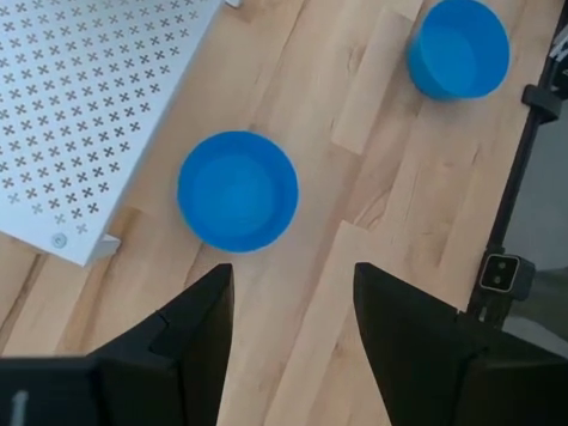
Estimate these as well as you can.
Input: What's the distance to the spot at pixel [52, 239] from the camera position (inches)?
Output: That's 10.0 inches.
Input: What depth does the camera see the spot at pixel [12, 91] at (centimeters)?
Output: Maybe 25.3 centimeters.
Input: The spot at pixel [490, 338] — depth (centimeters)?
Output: About 6.6 centimeters.
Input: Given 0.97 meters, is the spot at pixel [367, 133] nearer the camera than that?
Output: Yes.
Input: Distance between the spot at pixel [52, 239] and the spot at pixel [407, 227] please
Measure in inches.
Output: About 15.1 inches apart.
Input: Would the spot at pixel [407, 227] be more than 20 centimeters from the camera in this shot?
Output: Yes.
